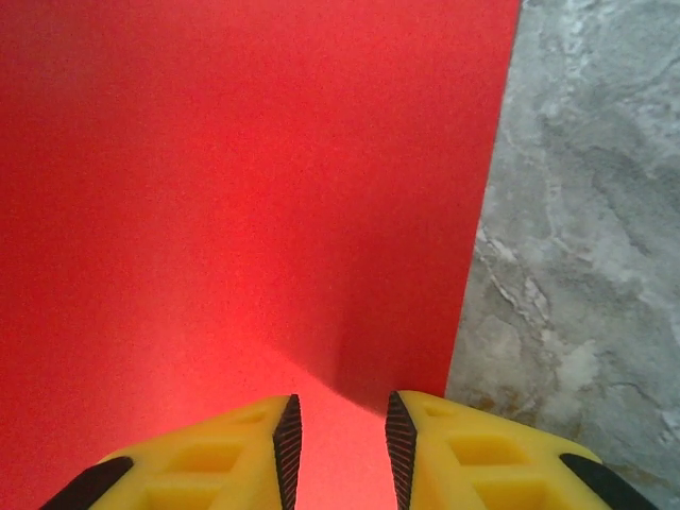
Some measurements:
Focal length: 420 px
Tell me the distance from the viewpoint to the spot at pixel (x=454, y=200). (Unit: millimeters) 76
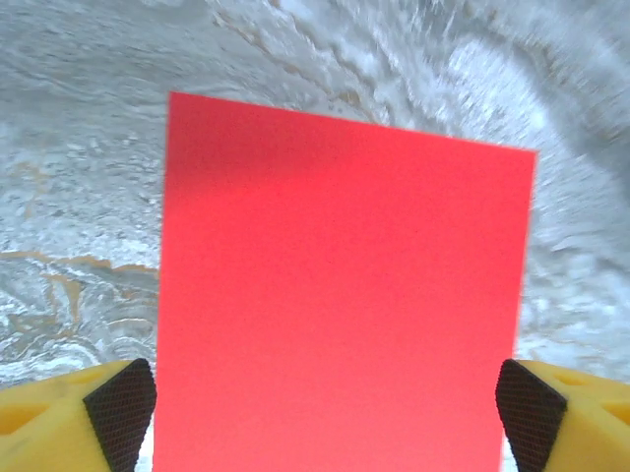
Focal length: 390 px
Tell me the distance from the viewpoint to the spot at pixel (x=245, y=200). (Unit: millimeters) 163
